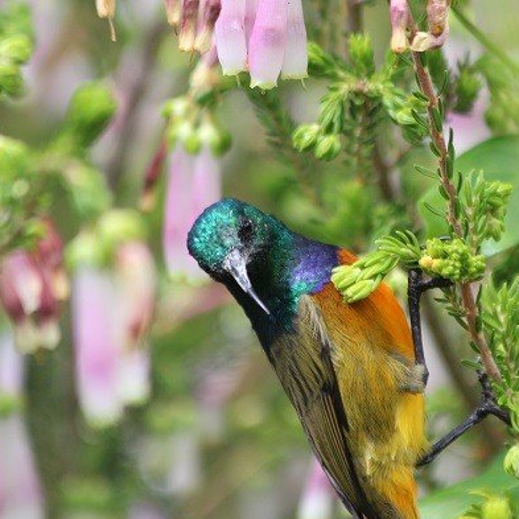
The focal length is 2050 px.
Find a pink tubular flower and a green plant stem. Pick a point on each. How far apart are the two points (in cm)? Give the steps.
Pink tubular flower: at (114, 332), depth ≈ 46.2 cm
Green plant stem: at (454, 225), depth ≈ 34.0 cm
Difference in the image plane ≈ 7.7 cm
Depth difference = 46.2 - 34.0 = 12.2 cm
Distance = sqrt(difference in the image plane^2 + depth difference^2) = sqrt(7.7^2 + 12.2^2) = 14.4 cm
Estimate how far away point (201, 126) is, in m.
0.426
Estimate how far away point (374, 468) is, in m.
0.429
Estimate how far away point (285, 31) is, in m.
0.349
